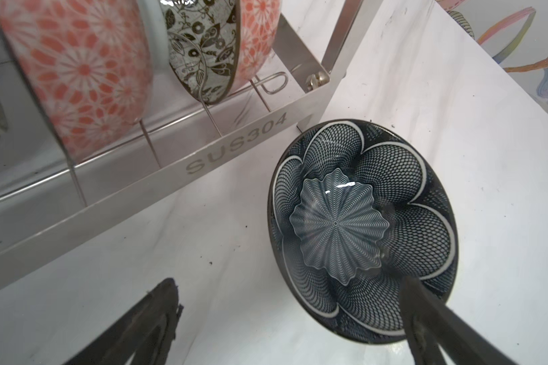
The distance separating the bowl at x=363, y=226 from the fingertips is 9.4cm.
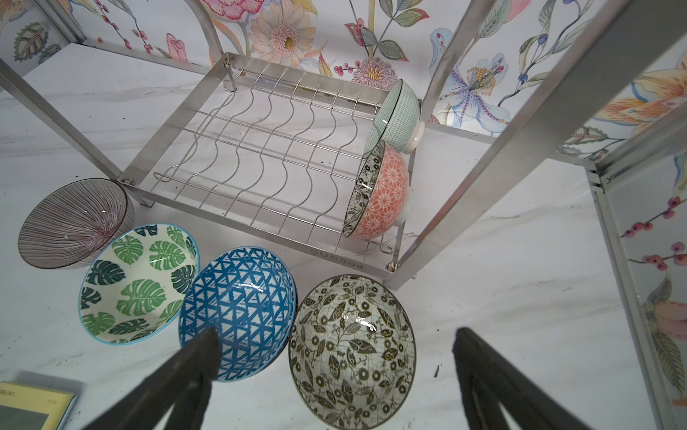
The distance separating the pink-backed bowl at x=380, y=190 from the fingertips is 16.0cm.
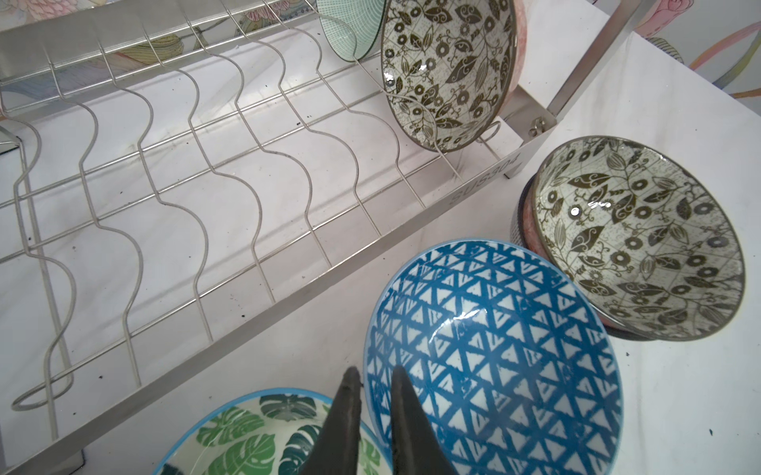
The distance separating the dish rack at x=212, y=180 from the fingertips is 21.3cm.
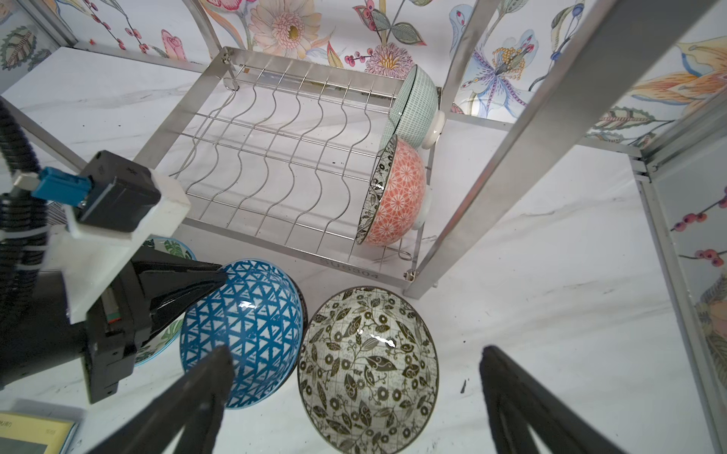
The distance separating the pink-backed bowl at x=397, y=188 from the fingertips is 15.0cm.
